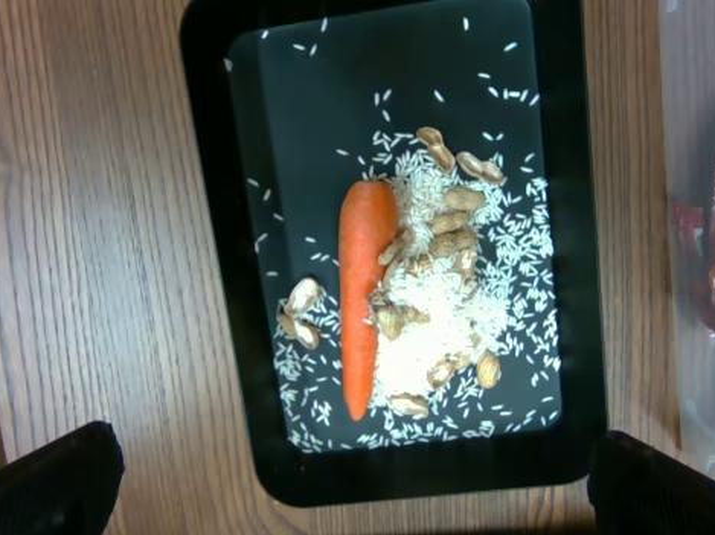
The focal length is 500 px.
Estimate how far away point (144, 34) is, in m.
0.27
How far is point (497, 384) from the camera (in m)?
0.29
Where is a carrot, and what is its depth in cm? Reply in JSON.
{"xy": [371, 211], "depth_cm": 25.4}
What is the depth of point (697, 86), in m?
0.26
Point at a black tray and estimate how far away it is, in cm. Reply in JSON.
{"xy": [535, 458], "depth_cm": 29.0}
